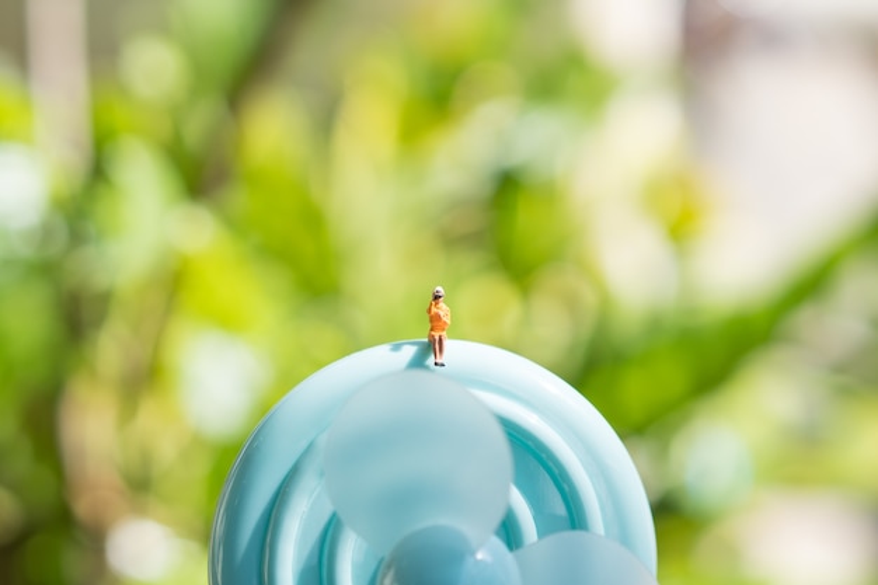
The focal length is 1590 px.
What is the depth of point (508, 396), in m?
0.32
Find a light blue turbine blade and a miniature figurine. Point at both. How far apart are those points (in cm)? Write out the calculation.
Light blue turbine blade: pixel (417, 460), depth ≈ 30.6 cm
Miniature figurine: pixel (438, 324), depth ≈ 32.2 cm
Gap in the image plane ≈ 2.6 cm
Depth gap = 32.2 - 30.6 = 1.6 cm
Distance = √(gap in the image plane² + depth gap²) = √(2.6² + 1.6²) = 3.1 cm
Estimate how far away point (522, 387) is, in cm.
32.2
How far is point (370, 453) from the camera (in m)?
0.30
